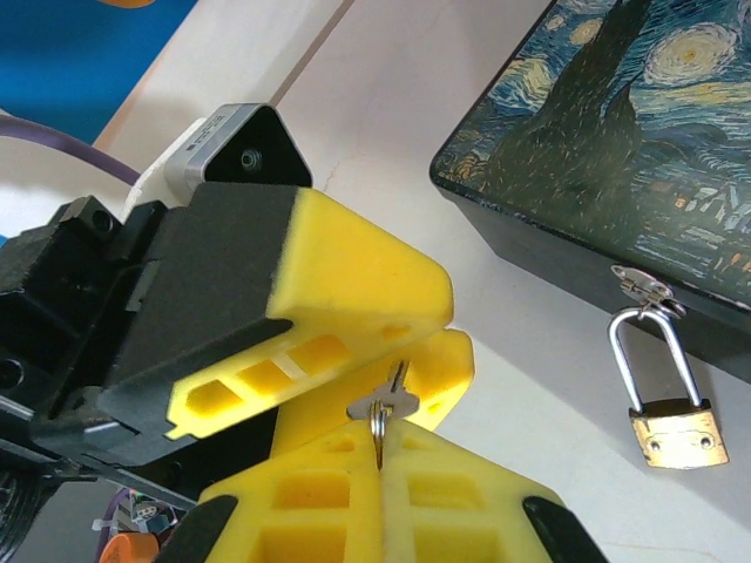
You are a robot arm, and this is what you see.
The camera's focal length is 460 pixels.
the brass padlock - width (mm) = 25
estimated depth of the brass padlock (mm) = 186
